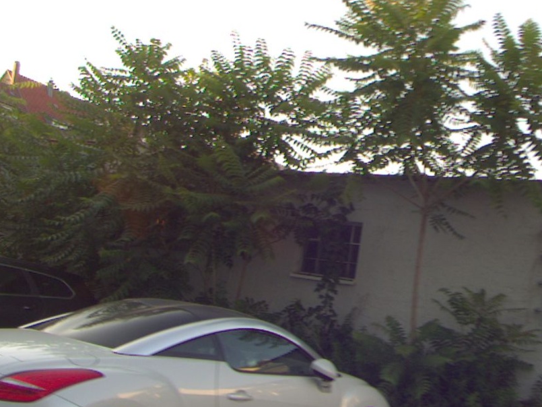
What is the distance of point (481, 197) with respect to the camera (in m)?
7.92

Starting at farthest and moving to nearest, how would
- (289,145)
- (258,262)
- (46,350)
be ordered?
(258,262)
(289,145)
(46,350)

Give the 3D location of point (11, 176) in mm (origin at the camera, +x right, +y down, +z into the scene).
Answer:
(-4479, -402, 12497)

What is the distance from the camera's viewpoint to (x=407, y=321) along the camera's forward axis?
8.19 meters

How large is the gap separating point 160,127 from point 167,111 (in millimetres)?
359

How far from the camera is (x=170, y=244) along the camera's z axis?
419 inches

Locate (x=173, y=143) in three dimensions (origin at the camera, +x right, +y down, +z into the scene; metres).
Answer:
(-1.28, -0.74, 9.40)

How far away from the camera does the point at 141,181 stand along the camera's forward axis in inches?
371

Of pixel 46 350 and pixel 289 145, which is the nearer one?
pixel 46 350

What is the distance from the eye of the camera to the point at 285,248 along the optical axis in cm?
952

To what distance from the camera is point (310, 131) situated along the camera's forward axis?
7.63m

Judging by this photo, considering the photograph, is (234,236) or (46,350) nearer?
(46,350)

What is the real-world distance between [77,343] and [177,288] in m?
4.83

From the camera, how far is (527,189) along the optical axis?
21.3ft

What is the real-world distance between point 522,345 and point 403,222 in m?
2.21

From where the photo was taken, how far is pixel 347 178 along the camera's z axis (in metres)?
9.03

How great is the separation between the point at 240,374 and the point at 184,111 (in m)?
4.87

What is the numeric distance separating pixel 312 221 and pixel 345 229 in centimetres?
51

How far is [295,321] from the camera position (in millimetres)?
8743

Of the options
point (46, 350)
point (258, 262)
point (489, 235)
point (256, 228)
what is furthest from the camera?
point (258, 262)

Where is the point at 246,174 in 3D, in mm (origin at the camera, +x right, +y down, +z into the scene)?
(-281, -332, 8479)

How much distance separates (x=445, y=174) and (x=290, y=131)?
2544 millimetres

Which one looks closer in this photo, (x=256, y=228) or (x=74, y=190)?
(x=256, y=228)
